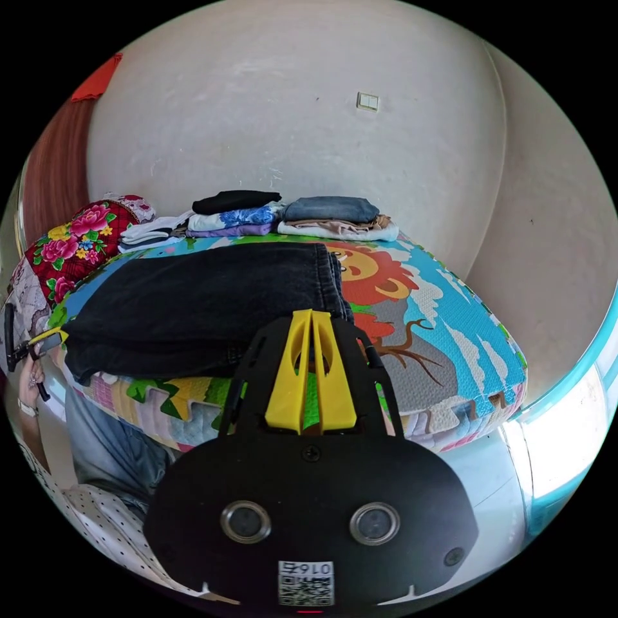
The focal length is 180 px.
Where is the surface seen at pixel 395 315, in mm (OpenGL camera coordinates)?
(183, 0, -371)

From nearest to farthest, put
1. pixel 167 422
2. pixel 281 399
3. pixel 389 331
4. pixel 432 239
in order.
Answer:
pixel 281 399 < pixel 167 422 < pixel 389 331 < pixel 432 239

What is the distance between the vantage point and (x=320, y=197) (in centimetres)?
96.9

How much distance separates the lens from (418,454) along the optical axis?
0.137ft

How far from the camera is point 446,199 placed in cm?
101.0

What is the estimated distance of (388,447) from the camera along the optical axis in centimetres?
4.5

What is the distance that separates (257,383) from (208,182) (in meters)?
1.479

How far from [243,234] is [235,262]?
513 mm

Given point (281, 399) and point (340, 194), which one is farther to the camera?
point (340, 194)

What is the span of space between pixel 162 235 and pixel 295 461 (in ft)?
3.598

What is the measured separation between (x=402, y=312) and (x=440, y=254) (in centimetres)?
144.6

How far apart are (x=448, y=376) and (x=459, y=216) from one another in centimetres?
160.8

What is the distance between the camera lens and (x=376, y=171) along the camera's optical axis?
94.5 centimetres

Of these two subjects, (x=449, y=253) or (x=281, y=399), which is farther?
(x=449, y=253)

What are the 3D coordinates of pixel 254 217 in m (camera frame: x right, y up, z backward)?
(-0.259, 0.439, -0.731)

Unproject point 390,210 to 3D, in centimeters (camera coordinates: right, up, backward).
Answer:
(57.6, 75.9, -112.4)

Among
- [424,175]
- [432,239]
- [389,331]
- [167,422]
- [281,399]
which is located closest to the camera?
[281,399]

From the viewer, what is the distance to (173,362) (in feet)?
0.752

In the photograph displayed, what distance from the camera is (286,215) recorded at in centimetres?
78.5

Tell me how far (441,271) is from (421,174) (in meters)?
0.958

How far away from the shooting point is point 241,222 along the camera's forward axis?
0.749m

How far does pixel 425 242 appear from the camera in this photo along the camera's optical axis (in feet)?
4.149

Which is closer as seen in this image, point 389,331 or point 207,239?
point 389,331
